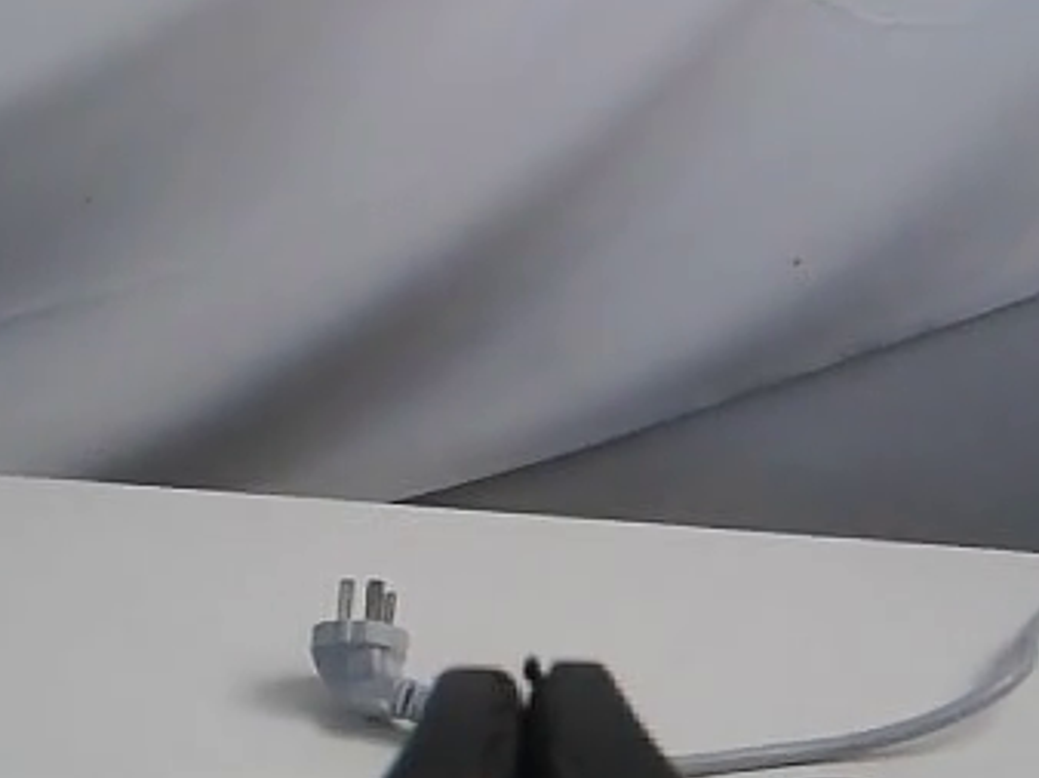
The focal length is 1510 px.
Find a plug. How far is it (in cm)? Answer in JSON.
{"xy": [355, 653], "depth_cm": 53.1}
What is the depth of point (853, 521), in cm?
100.1
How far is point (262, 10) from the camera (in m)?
0.847
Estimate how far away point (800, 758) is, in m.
0.534
